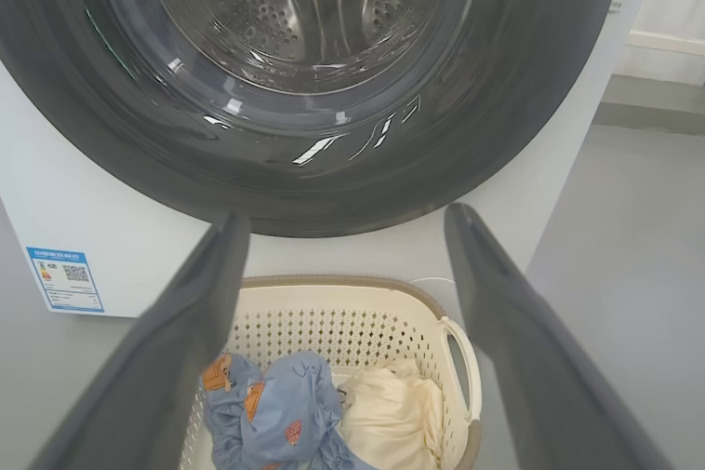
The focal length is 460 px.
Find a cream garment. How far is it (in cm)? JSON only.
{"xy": [390, 428], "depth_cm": 44.1}
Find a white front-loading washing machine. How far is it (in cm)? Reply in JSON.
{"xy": [286, 9], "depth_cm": 42.0}
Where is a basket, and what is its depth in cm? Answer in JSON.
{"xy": [365, 321], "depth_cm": 54.6}
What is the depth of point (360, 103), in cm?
44.1
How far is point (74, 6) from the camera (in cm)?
35.8
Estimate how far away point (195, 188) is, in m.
0.42
